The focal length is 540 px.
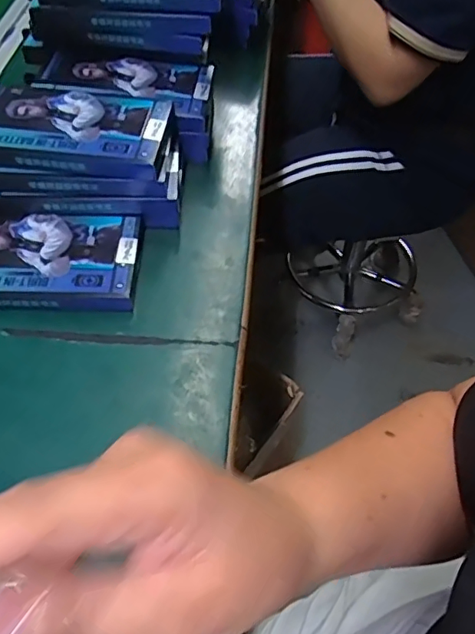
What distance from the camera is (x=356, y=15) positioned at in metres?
0.694

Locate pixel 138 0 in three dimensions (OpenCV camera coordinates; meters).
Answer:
(-0.089, -0.287, 0.512)

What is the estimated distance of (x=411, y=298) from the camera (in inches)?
50.66

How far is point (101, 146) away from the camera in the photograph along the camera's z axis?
447 mm

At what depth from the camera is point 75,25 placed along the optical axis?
533 mm

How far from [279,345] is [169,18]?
33.27 inches

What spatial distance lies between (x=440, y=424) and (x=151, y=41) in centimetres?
45.3

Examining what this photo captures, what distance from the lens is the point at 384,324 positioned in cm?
132.6

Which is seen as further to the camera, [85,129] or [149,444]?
[85,129]

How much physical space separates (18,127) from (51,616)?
1.338ft

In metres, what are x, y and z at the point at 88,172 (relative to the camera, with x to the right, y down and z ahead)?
(-0.119, -0.116, 0.449)

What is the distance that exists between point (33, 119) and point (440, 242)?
4.279 ft

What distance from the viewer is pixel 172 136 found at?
49.7 cm

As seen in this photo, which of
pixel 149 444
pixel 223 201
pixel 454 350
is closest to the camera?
pixel 149 444

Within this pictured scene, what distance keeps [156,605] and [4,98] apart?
45.9 cm

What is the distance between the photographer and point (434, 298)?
1660 millimetres

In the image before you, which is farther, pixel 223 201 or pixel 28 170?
pixel 223 201

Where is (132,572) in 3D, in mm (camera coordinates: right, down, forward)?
(-31, 76, 162)

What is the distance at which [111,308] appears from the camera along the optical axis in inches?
16.84

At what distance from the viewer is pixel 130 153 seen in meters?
0.443

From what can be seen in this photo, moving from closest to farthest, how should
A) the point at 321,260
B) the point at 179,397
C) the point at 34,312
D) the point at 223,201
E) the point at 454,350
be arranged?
1. the point at 179,397
2. the point at 34,312
3. the point at 223,201
4. the point at 454,350
5. the point at 321,260

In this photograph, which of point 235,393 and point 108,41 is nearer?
point 235,393

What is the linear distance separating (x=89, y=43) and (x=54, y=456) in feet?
1.316
